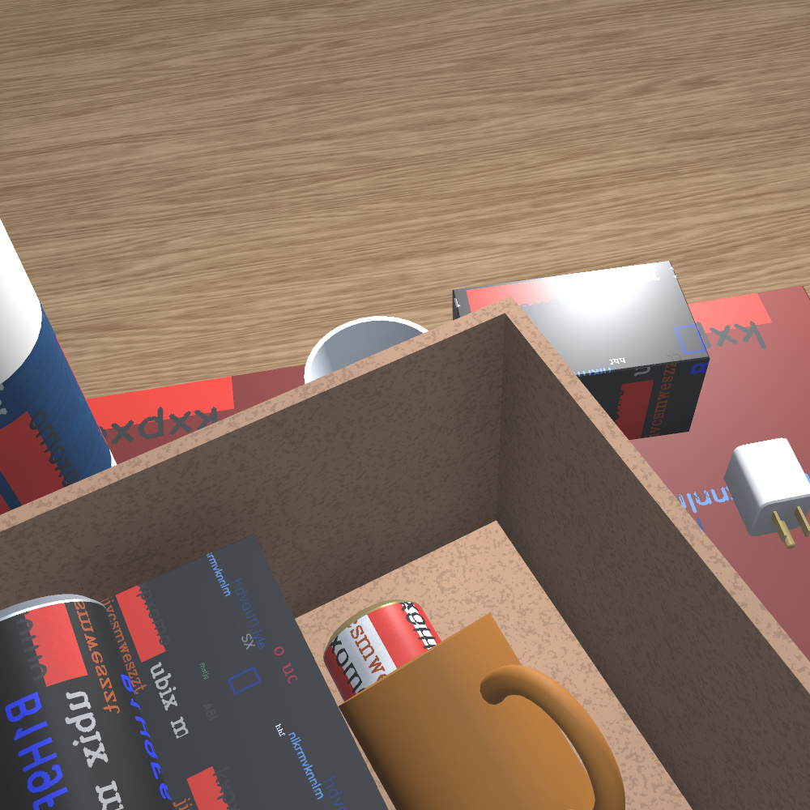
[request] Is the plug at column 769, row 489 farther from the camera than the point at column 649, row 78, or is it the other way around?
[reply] the point at column 649, row 78
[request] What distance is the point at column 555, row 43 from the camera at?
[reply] approx. 200.0 cm
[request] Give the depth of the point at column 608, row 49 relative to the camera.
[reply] approx. 198.0 cm
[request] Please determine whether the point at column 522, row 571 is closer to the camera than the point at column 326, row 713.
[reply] no
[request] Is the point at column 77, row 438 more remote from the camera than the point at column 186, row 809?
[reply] yes
